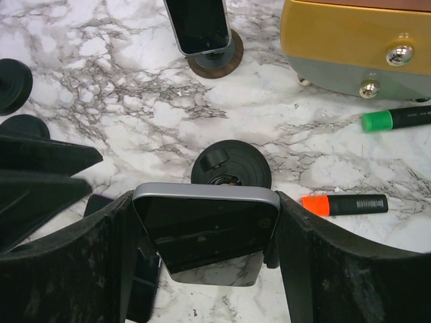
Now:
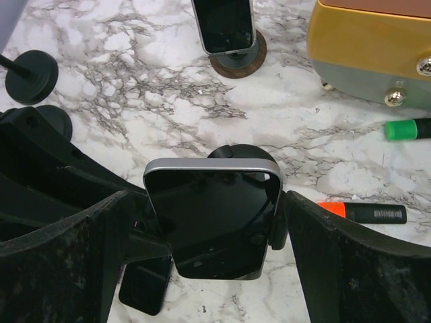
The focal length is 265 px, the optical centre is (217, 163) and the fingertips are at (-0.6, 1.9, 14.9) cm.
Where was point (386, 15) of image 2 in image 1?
[352, 7]
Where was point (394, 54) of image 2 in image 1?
[364, 46]
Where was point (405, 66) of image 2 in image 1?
[376, 57]
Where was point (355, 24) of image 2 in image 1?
[324, 18]
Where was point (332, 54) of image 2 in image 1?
[305, 49]
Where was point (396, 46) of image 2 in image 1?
[366, 38]
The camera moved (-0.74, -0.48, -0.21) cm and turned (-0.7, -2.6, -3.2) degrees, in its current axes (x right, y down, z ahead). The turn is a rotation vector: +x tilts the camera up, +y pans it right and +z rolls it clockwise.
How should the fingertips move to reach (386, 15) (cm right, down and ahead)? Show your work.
Match in image 1: (352, 7)
Lens distortion: small
With the camera's turn undone = (352, 7) rotated by (0.7, 2.6, 3.2) degrees = (378, 7)
Disparity in x = 378 - 386 = -8 px, too small to triangulate
Estimated depth ≈ 21.4 cm
Right of the camera ≈ 13.9 cm
Down from the camera ≈ -12.2 cm
Offset = (right, down, depth) - fingertips = (13.9, -12.2, 21.4) - (-0.6, 1.9, 14.9) = (14.5, -14.1, 6.5) cm
Between the fingers? no
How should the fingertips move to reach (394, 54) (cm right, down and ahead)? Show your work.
Match in image 1: (364, 46)
Lens distortion: small
With the camera's turn undone = (364, 46) rotated by (0.7, 2.6, 3.2) degrees = (388, 48)
Disparity in x = 388 - 394 = -6 px, too small to triangulate
Estimated depth ≈ 25.1 cm
Right of the camera ≈ 17.0 cm
Down from the camera ≈ -10.5 cm
Offset = (right, down, depth) - fingertips = (17.0, -10.5, 25.1) - (-0.6, 1.9, 14.9) = (17.6, -12.4, 10.2) cm
Between the fingers? no
